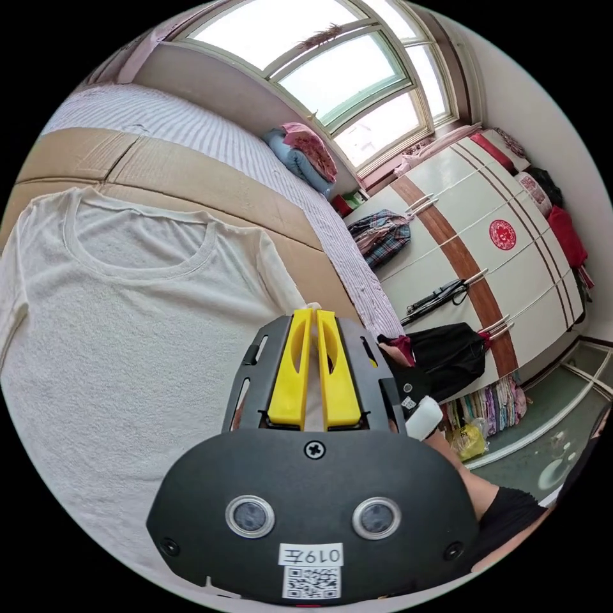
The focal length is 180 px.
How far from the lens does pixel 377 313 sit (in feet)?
3.39

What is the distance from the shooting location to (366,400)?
68mm

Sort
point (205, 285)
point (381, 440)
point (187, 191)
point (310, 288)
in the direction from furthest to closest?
1. point (310, 288)
2. point (187, 191)
3. point (205, 285)
4. point (381, 440)

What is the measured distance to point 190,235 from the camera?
0.28 m

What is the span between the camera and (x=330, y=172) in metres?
1.49

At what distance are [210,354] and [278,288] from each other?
8.12 inches

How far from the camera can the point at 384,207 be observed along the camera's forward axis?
2.14 meters

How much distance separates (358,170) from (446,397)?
3.61m

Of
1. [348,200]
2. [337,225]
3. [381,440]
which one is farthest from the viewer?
[348,200]

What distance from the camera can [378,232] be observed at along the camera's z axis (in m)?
1.95

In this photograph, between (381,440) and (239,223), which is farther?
(239,223)

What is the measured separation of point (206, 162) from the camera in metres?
0.42

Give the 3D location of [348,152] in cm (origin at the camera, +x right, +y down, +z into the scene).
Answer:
(68.9, -271.3, 234.7)

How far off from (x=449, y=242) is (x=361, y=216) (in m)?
1.25

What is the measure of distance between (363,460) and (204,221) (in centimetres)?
43.7

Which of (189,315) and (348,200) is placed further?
(348,200)

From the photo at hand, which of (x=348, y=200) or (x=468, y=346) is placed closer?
(x=468, y=346)

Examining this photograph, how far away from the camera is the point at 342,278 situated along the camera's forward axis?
2.698 feet

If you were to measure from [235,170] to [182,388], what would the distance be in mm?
737

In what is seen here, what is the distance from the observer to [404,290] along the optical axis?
2.04m

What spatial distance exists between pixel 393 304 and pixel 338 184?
74.31 inches

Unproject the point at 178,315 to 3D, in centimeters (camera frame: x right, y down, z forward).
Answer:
(-17.8, 0.6, 20.9)

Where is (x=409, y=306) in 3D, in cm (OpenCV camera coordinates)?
(120.7, -5.0, 196.6)
